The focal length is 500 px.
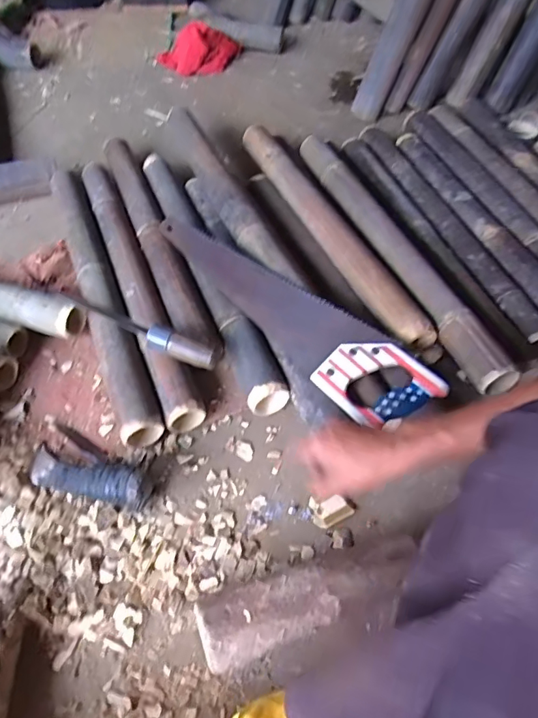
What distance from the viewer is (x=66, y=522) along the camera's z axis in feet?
2.068

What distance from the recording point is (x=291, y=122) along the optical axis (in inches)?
47.46

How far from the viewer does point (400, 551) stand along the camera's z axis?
1.850 ft

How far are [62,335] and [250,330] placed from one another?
29.5 centimetres

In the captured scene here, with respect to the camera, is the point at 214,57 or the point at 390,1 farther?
the point at 214,57

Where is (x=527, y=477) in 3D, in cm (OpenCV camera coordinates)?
(8.5, 3.9, 16.8)

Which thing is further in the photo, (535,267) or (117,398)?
(535,267)

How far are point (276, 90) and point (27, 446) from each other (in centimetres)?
115.1

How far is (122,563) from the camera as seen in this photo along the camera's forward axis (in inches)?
24.06

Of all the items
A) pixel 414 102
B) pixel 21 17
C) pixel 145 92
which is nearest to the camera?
pixel 414 102

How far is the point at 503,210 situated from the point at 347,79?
27.34 inches

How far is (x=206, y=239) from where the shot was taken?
2.619ft

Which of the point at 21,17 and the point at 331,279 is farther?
the point at 21,17

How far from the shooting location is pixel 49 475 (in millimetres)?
659

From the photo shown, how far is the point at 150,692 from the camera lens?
0.538 meters

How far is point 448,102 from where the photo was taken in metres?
1.194

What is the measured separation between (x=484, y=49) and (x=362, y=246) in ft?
2.159

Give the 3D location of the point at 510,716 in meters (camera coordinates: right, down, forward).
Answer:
(0.104, 0.155, 0.225)

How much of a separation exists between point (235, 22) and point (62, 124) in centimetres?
63.2

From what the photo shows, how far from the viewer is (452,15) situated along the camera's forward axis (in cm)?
103.4

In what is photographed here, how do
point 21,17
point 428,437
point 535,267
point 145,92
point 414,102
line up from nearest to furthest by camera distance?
point 428,437 → point 535,267 → point 414,102 → point 145,92 → point 21,17

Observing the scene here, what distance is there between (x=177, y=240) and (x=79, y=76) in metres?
0.879

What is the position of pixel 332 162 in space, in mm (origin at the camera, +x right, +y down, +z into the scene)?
(119, -374, 937)
